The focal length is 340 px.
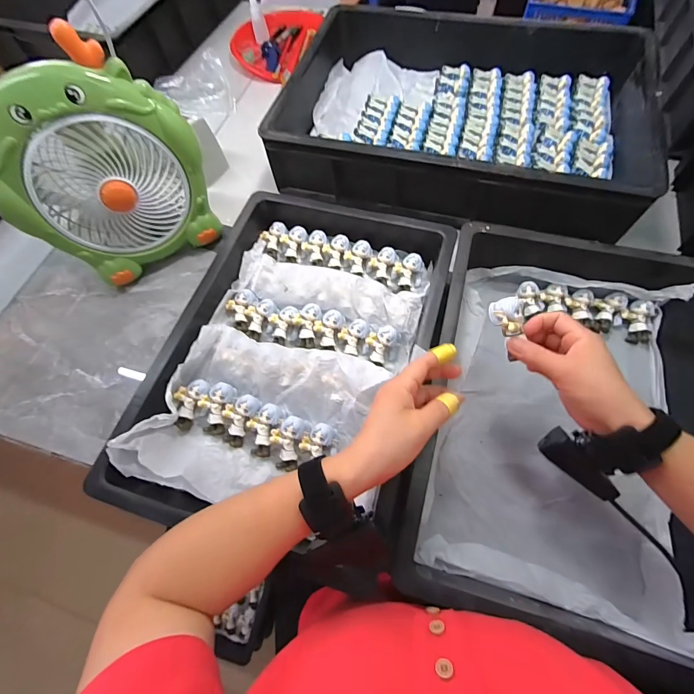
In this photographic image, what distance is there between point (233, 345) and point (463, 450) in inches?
12.90

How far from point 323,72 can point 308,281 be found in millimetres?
471

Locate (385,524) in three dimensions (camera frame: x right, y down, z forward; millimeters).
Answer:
(37, 170, 316)

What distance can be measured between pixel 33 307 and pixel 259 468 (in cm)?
56.5

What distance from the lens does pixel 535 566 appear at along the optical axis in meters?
0.352

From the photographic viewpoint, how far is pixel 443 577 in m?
0.335

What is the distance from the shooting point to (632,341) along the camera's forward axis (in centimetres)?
45.9

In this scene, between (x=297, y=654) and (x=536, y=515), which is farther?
(x=536, y=515)

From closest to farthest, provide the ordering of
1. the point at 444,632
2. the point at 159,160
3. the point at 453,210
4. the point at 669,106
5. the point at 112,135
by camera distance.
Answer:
the point at 444,632 → the point at 112,135 → the point at 159,160 → the point at 453,210 → the point at 669,106

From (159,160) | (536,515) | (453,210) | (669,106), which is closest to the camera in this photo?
(536,515)

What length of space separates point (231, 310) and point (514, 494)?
1.450 ft

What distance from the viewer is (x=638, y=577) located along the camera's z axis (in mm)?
340

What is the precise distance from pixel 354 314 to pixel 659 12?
100.8cm

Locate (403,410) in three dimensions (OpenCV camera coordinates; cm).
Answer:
(4.7, 5.3, 27.4)

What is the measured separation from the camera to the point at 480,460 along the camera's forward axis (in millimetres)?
409

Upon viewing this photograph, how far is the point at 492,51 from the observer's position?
64.1 centimetres

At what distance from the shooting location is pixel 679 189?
55.8 centimetres

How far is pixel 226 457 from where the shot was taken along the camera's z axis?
1.328ft

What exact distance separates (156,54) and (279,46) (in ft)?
0.910

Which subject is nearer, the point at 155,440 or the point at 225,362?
the point at 155,440

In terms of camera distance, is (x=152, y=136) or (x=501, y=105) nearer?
(x=152, y=136)

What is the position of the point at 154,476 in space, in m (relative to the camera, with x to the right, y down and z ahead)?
(-0.214, 0.145, 0.377)

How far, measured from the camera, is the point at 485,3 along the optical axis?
1639mm
